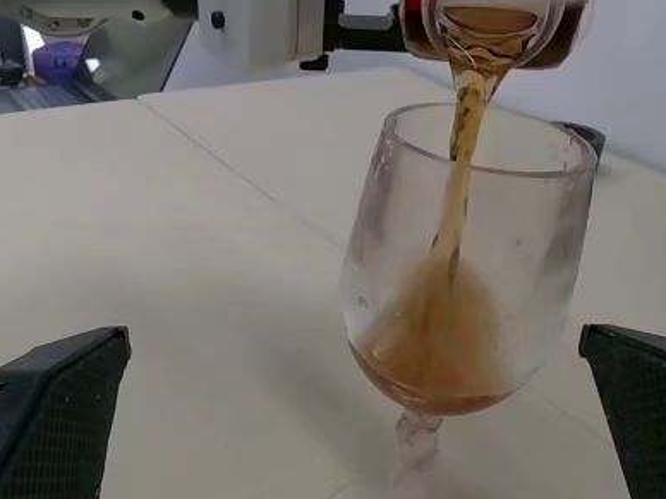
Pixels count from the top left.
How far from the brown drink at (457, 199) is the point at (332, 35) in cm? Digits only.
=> 9.6
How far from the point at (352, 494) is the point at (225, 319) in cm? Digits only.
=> 14.3
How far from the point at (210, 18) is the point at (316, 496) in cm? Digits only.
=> 20.2
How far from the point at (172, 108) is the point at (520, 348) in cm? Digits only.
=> 61.7
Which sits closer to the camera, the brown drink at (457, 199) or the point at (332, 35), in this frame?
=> brown drink at (457, 199)
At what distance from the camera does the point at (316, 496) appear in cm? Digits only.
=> 29.4
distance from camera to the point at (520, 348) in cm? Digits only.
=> 19.8
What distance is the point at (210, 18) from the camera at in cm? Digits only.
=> 23.8
